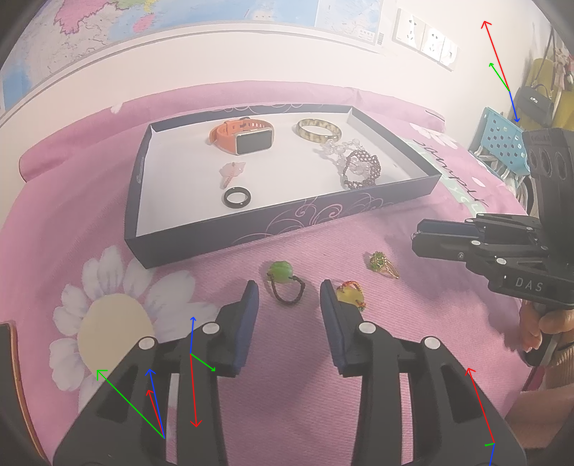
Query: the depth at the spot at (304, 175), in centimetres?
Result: Roughly 20.7 centimetres.
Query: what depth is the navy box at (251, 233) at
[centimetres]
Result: Roughly 14.2 centimetres.
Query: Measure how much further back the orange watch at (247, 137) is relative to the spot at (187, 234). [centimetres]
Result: Roughly 8.8 centimetres.
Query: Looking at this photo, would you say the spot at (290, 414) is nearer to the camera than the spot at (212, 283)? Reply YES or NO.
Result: YES.
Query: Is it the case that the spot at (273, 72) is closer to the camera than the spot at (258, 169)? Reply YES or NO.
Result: NO.
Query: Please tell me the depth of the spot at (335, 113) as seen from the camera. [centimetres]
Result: Roughly 30.1 centimetres.
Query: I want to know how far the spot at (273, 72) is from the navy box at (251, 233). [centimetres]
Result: Roughly 31.6 centimetres.
